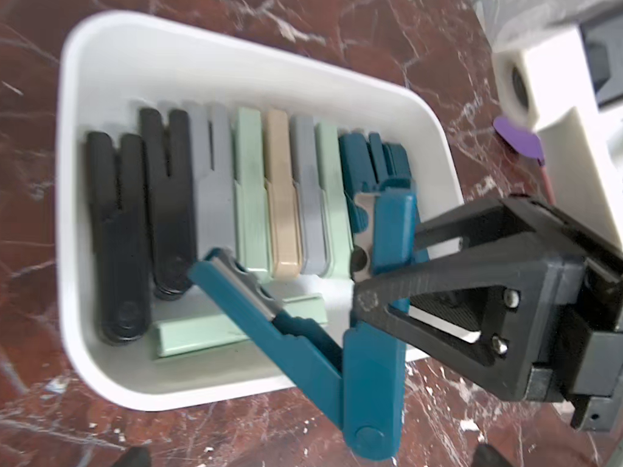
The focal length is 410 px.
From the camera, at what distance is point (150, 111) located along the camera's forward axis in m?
0.322

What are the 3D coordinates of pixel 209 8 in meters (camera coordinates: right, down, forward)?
(-0.104, -0.216, 0.419)

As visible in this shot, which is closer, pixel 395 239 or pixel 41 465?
pixel 395 239

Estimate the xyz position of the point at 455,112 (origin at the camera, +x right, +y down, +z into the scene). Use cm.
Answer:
(21.1, -16.6, 60.0)

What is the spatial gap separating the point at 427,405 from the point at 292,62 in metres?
0.334

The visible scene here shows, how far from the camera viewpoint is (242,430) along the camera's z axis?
312 millimetres

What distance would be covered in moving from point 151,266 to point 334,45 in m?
0.352

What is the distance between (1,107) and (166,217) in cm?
13.7

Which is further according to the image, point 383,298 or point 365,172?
point 365,172

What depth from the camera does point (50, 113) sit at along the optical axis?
0.308m

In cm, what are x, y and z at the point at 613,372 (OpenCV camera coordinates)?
(11.0, 4.7, 14.9)

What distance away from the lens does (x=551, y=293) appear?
0.154m

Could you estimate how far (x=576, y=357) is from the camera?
0.151 metres

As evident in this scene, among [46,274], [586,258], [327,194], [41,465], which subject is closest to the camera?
[586,258]

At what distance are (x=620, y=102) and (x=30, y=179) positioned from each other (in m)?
0.340

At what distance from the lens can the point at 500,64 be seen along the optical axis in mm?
163

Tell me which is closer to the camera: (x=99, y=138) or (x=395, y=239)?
(x=395, y=239)

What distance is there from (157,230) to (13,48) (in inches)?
6.82

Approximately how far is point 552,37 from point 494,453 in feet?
0.422

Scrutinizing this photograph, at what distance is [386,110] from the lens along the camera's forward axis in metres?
0.438

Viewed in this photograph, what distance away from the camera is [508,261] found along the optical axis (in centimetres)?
15.6

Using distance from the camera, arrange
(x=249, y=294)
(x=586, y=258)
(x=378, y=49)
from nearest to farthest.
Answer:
(x=586, y=258), (x=249, y=294), (x=378, y=49)

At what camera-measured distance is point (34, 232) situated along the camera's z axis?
0.280 metres
